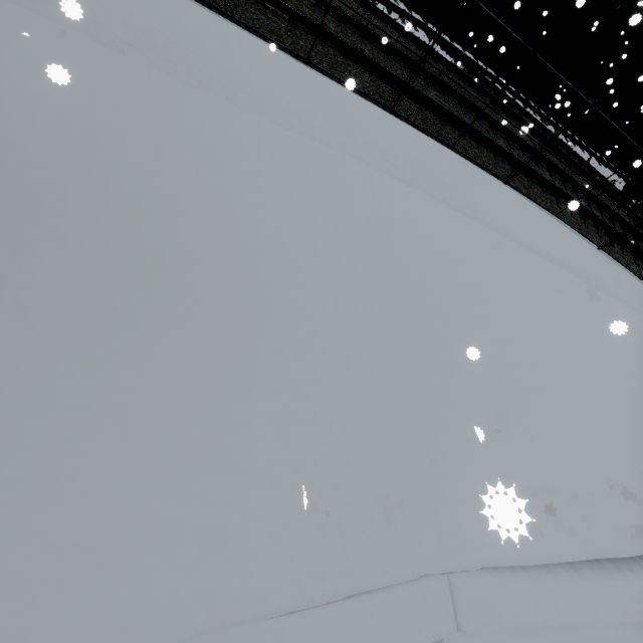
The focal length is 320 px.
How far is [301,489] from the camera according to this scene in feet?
7.16

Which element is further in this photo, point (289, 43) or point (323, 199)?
point (289, 43)

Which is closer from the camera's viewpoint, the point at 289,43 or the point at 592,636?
the point at 592,636

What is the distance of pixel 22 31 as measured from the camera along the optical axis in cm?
304

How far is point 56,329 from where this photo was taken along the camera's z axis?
1987 mm

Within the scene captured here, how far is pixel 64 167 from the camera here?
2.54 m

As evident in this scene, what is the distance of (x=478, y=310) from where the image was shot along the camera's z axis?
437cm

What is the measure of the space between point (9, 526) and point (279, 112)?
5.40 metres

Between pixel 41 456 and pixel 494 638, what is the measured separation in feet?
10.4

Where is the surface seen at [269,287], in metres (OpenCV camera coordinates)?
(-0.47, -0.30, 2.90)

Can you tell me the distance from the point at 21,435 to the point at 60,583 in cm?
74

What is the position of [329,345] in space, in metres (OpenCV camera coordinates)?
(0.07, 0.21, 2.91)

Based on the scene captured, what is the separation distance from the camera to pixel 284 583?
6.22 ft

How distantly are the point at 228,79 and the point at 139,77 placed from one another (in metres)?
1.53

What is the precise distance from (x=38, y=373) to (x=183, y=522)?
1183 mm

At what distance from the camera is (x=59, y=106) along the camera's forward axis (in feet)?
9.24

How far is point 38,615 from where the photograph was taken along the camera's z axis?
55.9 inches

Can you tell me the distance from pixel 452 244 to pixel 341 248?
2259mm

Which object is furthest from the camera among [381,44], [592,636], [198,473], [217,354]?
[381,44]

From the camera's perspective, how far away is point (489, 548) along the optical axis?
2.65 m

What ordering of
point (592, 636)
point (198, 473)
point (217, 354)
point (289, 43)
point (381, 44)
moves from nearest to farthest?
point (198, 473), point (217, 354), point (592, 636), point (289, 43), point (381, 44)

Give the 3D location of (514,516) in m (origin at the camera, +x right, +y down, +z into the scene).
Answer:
(0.53, 0.54, 0.88)

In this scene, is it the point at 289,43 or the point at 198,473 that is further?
the point at 289,43
